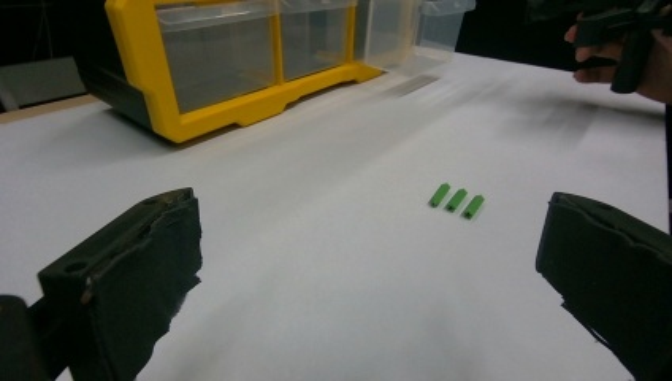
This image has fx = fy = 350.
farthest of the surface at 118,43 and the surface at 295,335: surface at 118,43
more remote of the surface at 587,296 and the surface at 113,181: surface at 113,181
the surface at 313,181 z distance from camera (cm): 25.8
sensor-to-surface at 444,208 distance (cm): 23.6
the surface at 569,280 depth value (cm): 7.8
